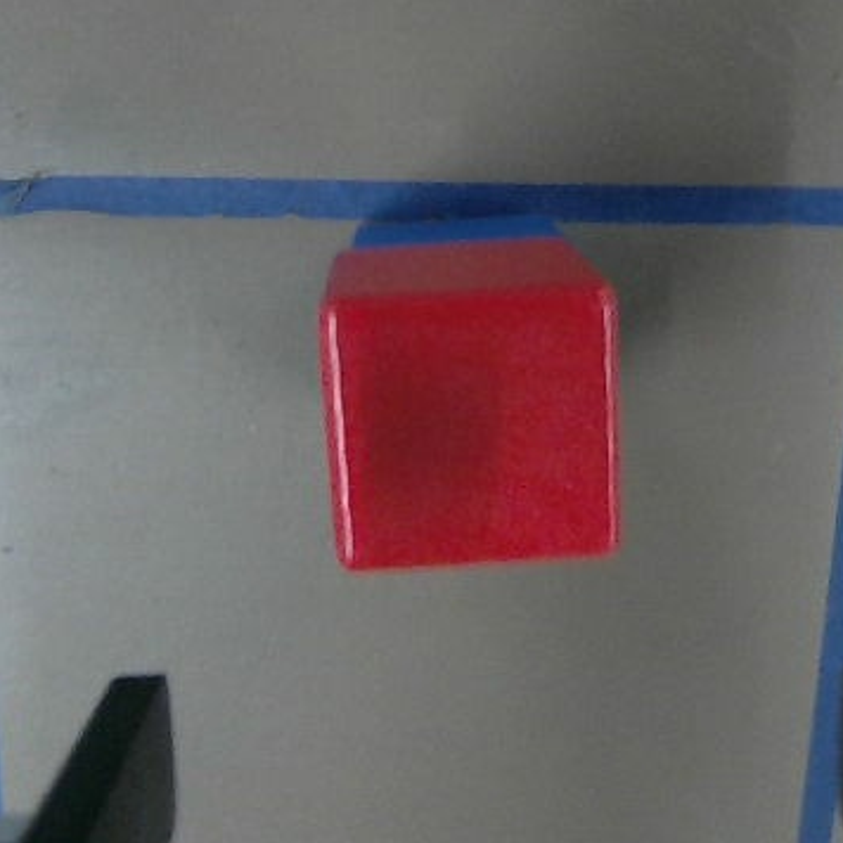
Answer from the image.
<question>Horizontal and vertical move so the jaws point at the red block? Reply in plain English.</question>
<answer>Needs 0.3 centimetres to the left and 4.5 centimetres up to point at the red block.</answer>
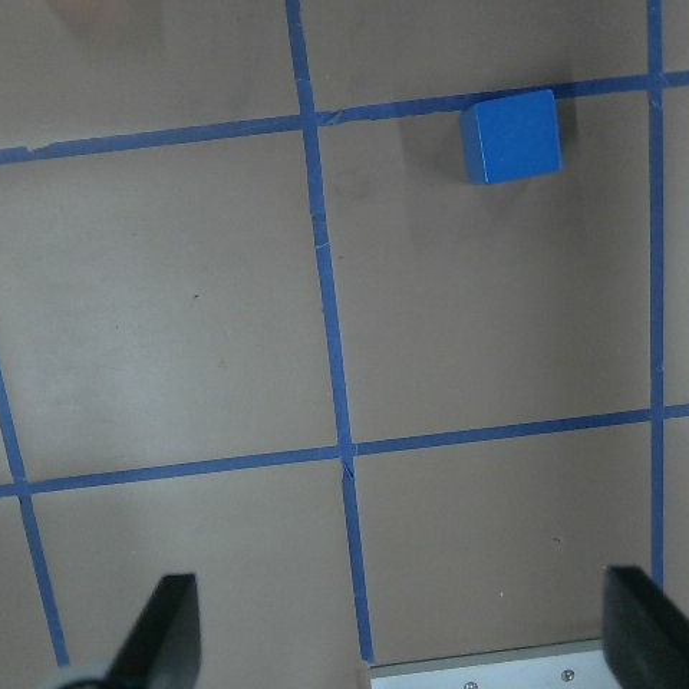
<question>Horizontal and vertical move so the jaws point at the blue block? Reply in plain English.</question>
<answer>Needs 8.6 centimetres to the right and 15.9 centimetres up to point at the blue block.</answer>
